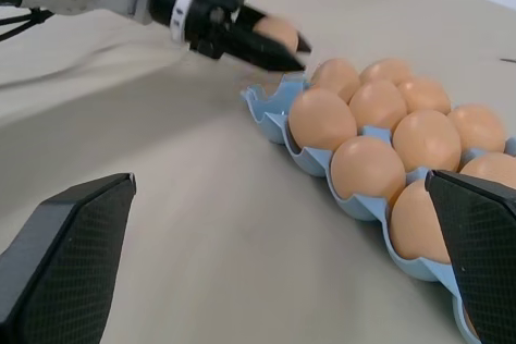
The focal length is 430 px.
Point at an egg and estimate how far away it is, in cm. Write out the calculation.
Pixel: (426, 138)
Opposite edges: (393, 141), (459, 139)
Size in pixels = sqrt((459 - 393)^2 + (141 - 139)^2) = 66 px
Actual size ≈ 4.2 cm
Depth = focal length * actual size / size in pixels = 430 * 4.2 / 66 = 27.4 cm
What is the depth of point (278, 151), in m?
0.315
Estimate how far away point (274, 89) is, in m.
0.383
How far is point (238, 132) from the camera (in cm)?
33.2
